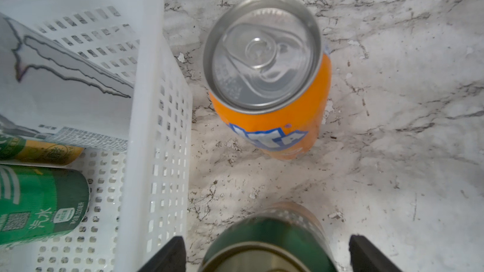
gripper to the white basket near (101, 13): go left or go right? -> left
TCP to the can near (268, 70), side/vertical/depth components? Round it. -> 0 cm right, then 7 cm up, then 3 cm forward
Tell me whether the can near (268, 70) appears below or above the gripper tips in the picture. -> above
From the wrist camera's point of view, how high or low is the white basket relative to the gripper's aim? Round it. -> 10 cm up
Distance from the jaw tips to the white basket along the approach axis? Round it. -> 11 cm
